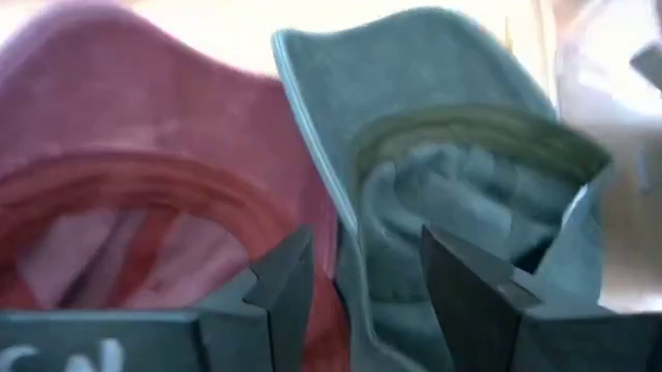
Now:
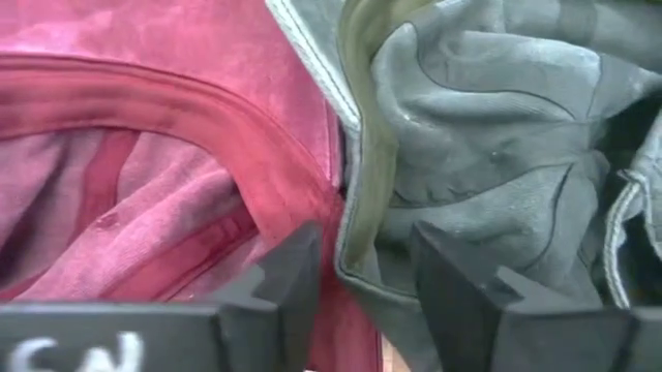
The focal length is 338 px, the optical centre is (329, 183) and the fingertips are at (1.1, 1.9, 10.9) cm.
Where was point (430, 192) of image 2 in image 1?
[395, 292]
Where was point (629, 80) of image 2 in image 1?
[529, 235]
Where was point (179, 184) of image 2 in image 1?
[209, 260]
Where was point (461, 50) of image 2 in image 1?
[426, 186]
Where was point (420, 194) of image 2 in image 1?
[387, 292]
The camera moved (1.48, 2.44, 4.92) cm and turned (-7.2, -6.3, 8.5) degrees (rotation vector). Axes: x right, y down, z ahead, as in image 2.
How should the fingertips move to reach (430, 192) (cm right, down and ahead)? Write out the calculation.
In image 1: (395, 292)
Lens distortion: small
Without the rotation = (395, 292) rotated by (7.2, 6.3, -8.5) degrees = (444, 236)
Disparity in y = 236 - 192 = 44 px
Pixels from centre = 236 - 183 = 53 px
Depth = (focal length * move down - pixels from centre * move ahead) / disparity = (338 * 2.44 - 53 * 4.92) / 44 = (824.72 - 260.76) / 44 = 563.96 / 44 = 12.8 cm
Right of the camera = (x - centre x) * depth / focal length = (430 - 329) * 12.8 / 338 = 3.8 cm
Down from the camera = (y - centre y) * depth / focal length = (192 - 183) * 12.8 / 338 = 0.3 cm
From the fingertips = (right, down, depth) - fingertips = (3.8, 0.3, 12.8) - (1.1, 1.9, 10.9) = (2.7, -1.6, 1.9) cm
If I closed now, would that point be between the fingertips? no
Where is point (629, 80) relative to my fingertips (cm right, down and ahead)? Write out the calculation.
In image 1: (529, 235)
Lens distortion: small
Without the rotation = (529, 235) rotated by (7.2, 6.3, -8.5) degrees = (584, 160)
Disparity in y = 160 - 80 = 80 px
Pixels from centre = 160 - 183 = -23 px
Depth = (focal length * move down - pixels from centre * move ahead) / disparity = (338 * 2.44 - (-23) * 4.92) / 80 = (824.72 - (-113.16)) / 80 = 937.88 / 80 = 11.7 cm
Right of the camera = (x - centre x) * depth / focal length = (629 - 329) * 11.7 / 338 = 10.4 cm
Down from the camera = (y - centre y) * depth / focal length = (80 - 183) * 11.7 / 338 = -3.6 cm
From the fingertips = (right, down, depth) - fingertips = (10.4, -3.6, 11.7) - (1.1, 1.9, 10.9) = (9.3, -5.5, 0.8) cm
If I closed now, would that point be between the fingertips? no
